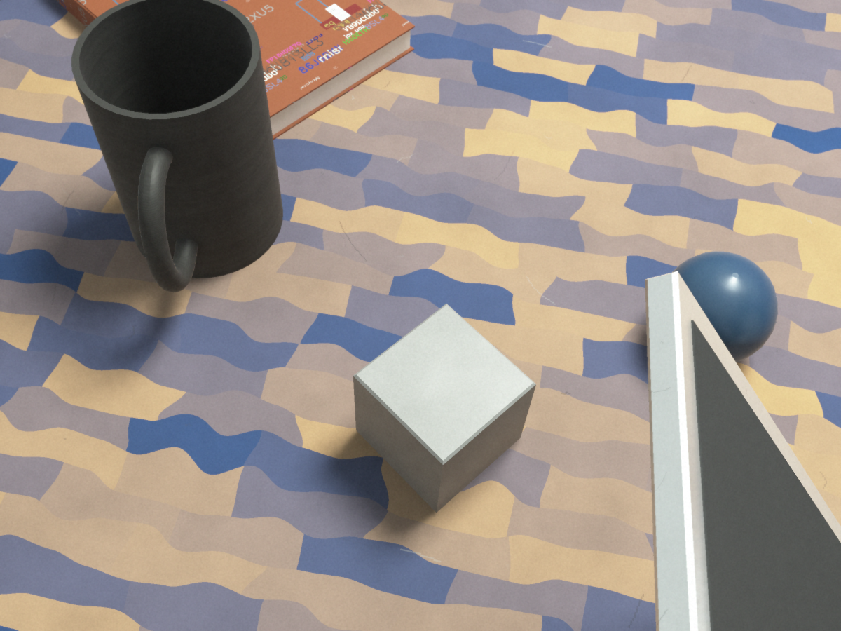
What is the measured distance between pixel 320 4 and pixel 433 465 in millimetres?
297

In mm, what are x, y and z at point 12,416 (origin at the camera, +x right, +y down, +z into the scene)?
(-175, 43, 395)

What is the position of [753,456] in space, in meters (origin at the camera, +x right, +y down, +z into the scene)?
(0.086, 0.037, 0.238)

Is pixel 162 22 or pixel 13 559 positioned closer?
pixel 13 559

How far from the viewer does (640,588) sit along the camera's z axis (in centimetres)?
36.4

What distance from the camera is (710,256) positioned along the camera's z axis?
15.65 inches

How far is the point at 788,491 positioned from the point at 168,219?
10.67 inches

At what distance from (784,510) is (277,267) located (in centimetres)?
26.4

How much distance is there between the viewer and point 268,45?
501mm

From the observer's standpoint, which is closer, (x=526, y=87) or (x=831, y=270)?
(x=831, y=270)

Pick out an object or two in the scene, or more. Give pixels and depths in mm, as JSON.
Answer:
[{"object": "block", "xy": [441, 405], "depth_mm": 349}]

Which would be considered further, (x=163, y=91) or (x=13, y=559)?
(x=163, y=91)

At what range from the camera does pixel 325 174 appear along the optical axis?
0.475 meters

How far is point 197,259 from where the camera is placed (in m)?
0.425

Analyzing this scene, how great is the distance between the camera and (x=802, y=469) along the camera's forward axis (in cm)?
29.4

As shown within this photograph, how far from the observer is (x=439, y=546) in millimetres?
371

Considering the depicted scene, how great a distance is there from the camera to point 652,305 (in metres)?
0.214

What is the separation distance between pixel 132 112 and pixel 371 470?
0.172m
